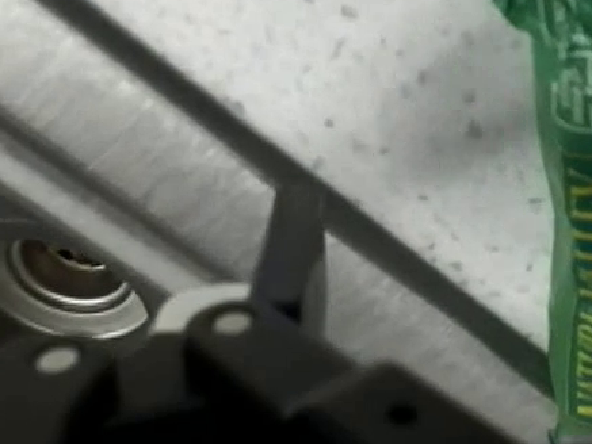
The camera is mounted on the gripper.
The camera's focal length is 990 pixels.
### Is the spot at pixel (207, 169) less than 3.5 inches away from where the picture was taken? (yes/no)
no

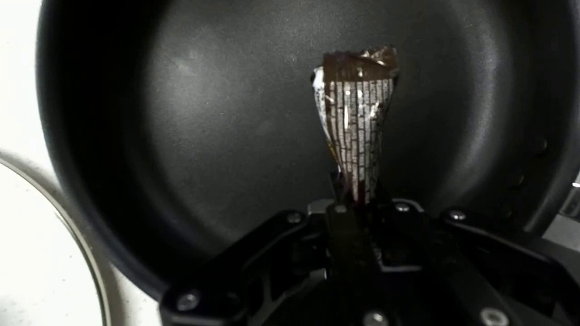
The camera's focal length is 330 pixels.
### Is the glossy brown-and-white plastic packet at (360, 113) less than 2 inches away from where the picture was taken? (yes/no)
no

